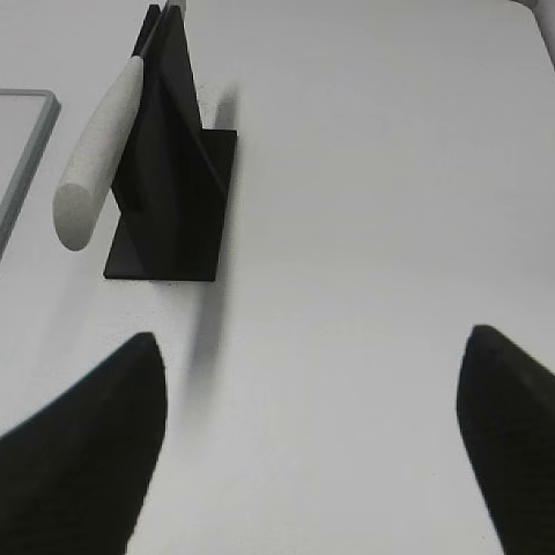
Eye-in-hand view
With respect to the gripper tips, the lateral displacement of the stand at (176, 172) is 93 mm to the left.
In the pointing direction, the distance still to close between the jaws and the stand at (176, 172) is 292 mm.
